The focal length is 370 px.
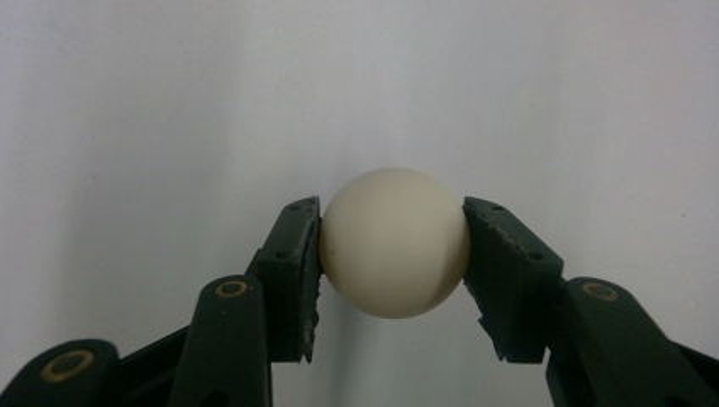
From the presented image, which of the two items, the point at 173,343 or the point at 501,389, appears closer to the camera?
the point at 173,343

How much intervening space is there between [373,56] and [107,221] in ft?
0.409

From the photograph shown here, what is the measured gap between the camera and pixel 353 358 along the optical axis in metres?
0.149

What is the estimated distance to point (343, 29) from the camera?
152 millimetres

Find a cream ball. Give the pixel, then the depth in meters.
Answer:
(394,243), 0.074 meters

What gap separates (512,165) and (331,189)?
7.7 centimetres

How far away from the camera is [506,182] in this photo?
156 mm

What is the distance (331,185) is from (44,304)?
11.9 cm

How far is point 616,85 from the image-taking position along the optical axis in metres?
0.160

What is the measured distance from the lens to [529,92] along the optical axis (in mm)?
157

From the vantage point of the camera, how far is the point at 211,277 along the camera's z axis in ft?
0.477

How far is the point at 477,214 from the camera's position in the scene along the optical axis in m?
0.087

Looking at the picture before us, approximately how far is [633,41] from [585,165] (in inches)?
2.36

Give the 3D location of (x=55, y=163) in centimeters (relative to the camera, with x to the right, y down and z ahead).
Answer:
(-11.8, -1.6, 14.2)

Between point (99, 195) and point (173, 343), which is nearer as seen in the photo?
point (173, 343)

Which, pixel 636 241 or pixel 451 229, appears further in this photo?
pixel 636 241

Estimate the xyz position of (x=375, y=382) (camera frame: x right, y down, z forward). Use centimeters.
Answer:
(0.6, 7.3, 14.9)

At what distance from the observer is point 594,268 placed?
15.8 centimetres
